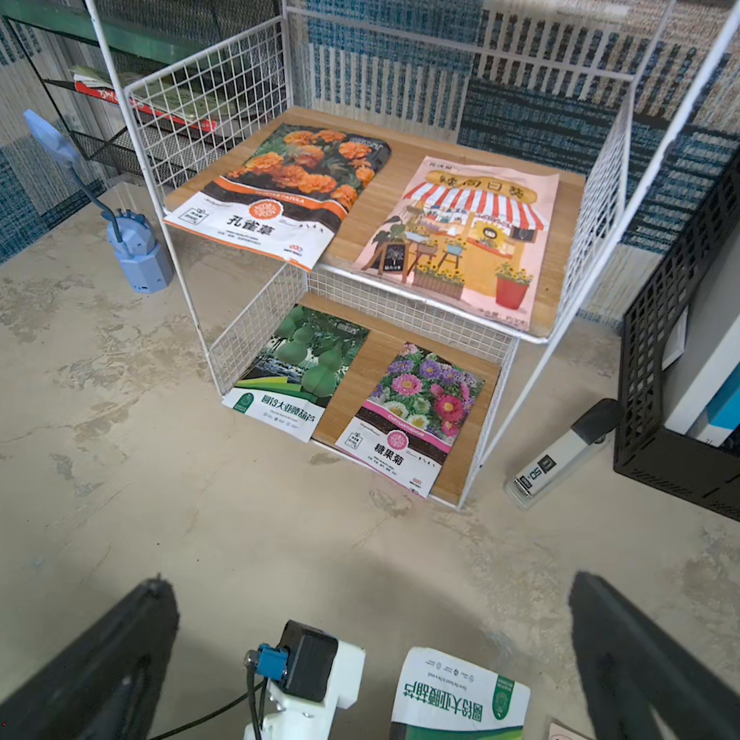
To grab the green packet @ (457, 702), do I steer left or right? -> Right
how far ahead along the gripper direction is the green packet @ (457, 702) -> 133 millimetres
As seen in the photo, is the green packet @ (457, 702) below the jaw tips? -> Yes
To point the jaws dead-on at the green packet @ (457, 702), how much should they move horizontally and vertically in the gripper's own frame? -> Right 72 millimetres, down 303 millimetres
